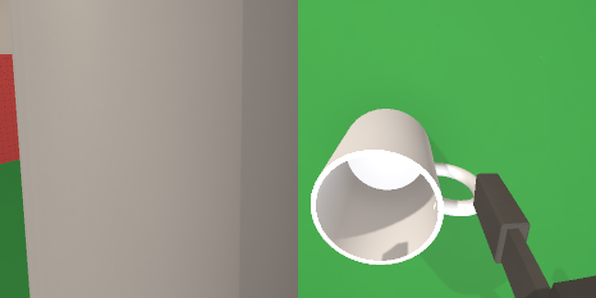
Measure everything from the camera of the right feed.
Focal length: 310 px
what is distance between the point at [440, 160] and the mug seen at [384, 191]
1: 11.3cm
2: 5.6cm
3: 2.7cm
2: 5.6cm
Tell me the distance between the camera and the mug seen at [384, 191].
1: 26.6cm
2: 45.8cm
1: 26.6cm
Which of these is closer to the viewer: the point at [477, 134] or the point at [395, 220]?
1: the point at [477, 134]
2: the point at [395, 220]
2: the point at [395, 220]
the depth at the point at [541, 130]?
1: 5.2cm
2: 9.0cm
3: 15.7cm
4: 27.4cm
4: 27.4cm
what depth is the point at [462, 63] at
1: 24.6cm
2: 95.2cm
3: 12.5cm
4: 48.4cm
1: 24.6cm
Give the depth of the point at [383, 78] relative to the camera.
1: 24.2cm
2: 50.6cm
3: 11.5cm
1: 24.2cm
